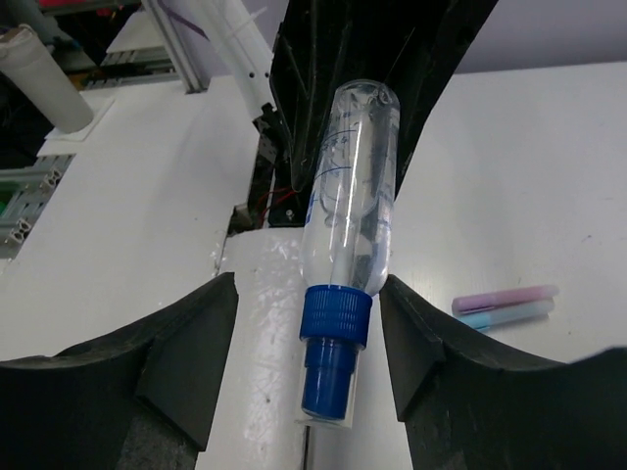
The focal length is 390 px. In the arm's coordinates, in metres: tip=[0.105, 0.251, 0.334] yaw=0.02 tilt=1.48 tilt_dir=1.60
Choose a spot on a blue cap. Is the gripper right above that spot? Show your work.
Blue cap: at (336, 312)
Spot straight below the gripper: (307, 281)
Error right in the picture ≈ 0.013 m
Error up in the picture ≈ -0.022 m
Picture right, in the arm's axes = (cos(yaw), sin(yaw)) = (cos(0.02), sin(0.02)) = (1.000, 0.020)
Picture up, in the arm's axes = (-sin(yaw), cos(yaw)) = (-0.020, 1.000)
Move = error right * picture right + error up * picture up = 0.013 * (1.000, 0.020) + (-0.022) * (-0.020, 1.000) = (0.013, -0.022) m
Target = tip + move = (0.105, 0.251) + (0.013, -0.022) = (0.118, 0.229) m
Distance to move = sqrt(0.013^2 + (-0.022)^2) = 0.026 m
Lined up (within 0.02 m)? 0.026 >= 0.02, so no
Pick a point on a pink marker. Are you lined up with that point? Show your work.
Pink marker: at (477, 303)
Spot straight below the gripper: (307, 281)
Error right in the picture ≈ 0.146 m
Error up in the picture ≈ 0.119 m (measured in the arm's xy plane; from this camera angle, the point appears below the landing spot)
Picture right, in the arm's axes = (cos(yaw), sin(yaw)) = (cos(0.02), sin(0.02)) = (1.000, 0.020)
Picture up, in the arm's axes = (-sin(yaw), cos(yaw)) = (-0.020, 1.000)
Move = error right * picture right + error up * picture up = 0.146 * (1.000, 0.020) + 0.119 * (-0.020, 1.000) = (0.144, 0.122) m
Target = tip + move = (0.105, 0.251) + (0.144, 0.122) = (0.249, 0.373) m
Distance to move = sqrt(0.144^2 + 0.122^2) = 0.189 m
Lined up (within 0.02 m)? 0.189 >= 0.02, so no
